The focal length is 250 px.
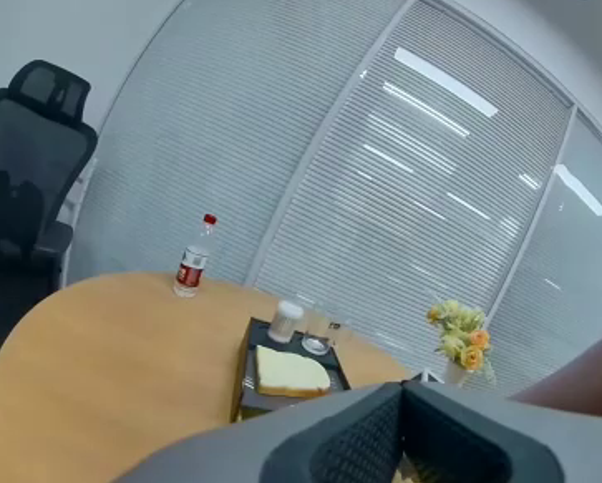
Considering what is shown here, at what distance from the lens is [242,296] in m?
0.882

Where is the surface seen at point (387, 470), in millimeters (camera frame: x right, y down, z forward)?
(27, 95, 77)

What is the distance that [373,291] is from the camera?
40.56 inches

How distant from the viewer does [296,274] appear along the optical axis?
108.2cm

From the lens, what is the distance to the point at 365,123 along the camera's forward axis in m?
0.994

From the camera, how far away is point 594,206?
78.0 cm

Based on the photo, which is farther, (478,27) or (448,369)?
(478,27)

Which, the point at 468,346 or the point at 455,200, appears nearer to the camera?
the point at 468,346

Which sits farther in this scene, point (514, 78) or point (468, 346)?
point (514, 78)

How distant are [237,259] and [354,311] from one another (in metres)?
0.544

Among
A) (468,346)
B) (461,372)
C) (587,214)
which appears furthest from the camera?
(587,214)

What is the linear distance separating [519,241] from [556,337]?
2.292ft

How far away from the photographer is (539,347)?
89.9 centimetres

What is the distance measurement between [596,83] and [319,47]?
5.856 ft

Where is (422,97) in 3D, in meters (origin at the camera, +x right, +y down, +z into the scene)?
(0.492, -0.663, 0.941)

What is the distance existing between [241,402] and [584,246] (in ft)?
5.690

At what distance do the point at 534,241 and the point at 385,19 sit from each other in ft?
4.456

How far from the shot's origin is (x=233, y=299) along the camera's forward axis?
0.823 metres

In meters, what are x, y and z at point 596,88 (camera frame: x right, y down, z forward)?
(1.756, -1.084, 0.723)

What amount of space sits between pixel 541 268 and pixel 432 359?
76.6 cm

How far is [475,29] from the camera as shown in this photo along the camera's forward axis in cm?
86.2

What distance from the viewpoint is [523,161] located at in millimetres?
865

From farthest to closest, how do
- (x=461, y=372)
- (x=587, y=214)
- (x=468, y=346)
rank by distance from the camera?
(x=587, y=214) > (x=461, y=372) > (x=468, y=346)
